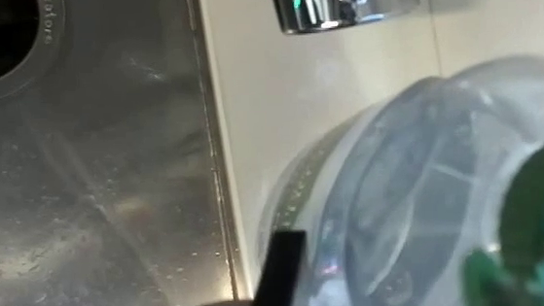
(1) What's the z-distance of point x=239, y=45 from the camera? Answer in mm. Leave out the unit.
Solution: 303
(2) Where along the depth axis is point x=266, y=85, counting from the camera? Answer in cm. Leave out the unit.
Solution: 30.3
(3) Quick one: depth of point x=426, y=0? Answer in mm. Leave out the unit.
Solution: 311
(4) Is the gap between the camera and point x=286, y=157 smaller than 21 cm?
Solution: no
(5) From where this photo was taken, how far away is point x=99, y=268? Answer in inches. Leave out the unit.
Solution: 18.0
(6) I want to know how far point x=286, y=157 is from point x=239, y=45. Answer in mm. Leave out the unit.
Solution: 51
